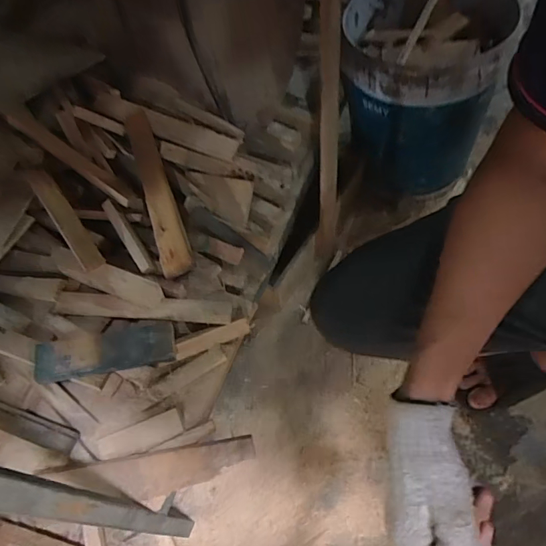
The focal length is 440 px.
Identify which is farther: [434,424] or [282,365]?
[282,365]

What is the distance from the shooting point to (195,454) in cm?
53.2

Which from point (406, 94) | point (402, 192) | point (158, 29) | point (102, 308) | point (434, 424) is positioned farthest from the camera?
point (402, 192)

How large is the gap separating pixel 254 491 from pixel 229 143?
0.541m

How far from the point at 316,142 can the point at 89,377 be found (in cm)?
53.0

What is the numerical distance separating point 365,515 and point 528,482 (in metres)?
0.242

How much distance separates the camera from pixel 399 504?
13.34 inches

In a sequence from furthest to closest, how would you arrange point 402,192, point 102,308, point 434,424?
point 402,192
point 102,308
point 434,424

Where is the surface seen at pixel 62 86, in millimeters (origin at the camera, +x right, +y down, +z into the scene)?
(-361, -319, 755)

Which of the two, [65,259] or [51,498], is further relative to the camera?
[65,259]

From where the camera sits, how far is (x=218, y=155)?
70.1 cm

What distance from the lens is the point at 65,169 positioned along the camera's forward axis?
69.0 centimetres

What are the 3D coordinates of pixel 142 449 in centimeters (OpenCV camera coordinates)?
(-16.1, 21.8, 54.6)

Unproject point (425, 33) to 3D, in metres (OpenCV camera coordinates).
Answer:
(0.258, -0.405, 0.744)

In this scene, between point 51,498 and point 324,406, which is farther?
point 324,406

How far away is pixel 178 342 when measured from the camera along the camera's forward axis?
0.596 meters

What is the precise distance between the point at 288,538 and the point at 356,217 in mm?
586

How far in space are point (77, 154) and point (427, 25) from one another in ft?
2.016

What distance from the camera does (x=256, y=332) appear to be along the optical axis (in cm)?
83.7

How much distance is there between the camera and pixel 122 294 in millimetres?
608

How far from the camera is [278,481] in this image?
681 mm

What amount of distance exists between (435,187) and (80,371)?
2.360ft

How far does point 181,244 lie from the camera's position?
61.9 centimetres
